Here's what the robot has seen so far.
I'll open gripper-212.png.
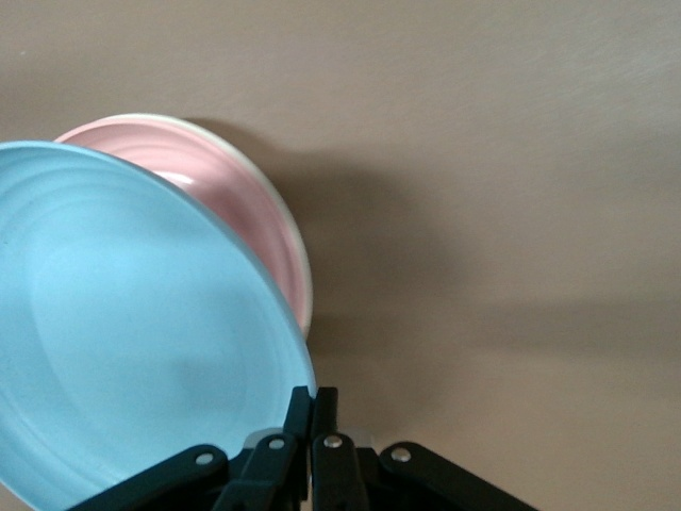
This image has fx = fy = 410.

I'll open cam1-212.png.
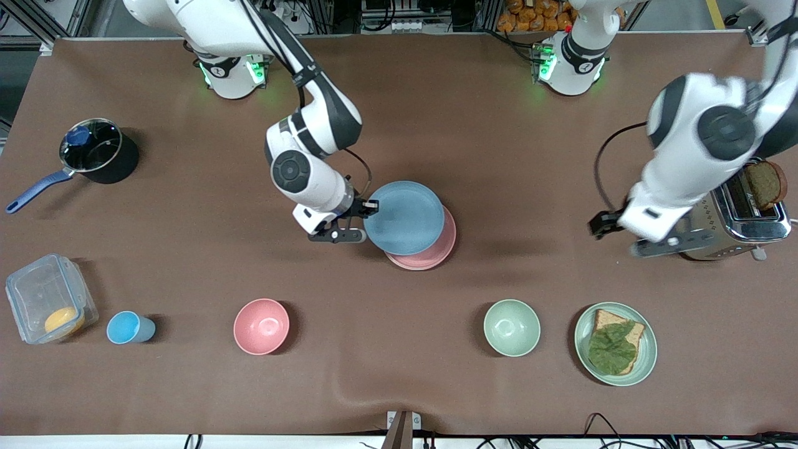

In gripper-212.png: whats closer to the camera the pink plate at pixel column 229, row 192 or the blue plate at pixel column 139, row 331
The blue plate
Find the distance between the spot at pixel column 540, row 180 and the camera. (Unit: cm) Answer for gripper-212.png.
21.5 cm
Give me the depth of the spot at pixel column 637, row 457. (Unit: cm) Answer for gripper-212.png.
24.5 cm
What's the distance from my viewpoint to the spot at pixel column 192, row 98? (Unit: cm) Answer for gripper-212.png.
24.4 cm
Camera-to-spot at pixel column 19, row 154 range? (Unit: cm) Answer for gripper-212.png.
15.1 cm
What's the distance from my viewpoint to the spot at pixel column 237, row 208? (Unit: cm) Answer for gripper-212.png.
23.4 cm
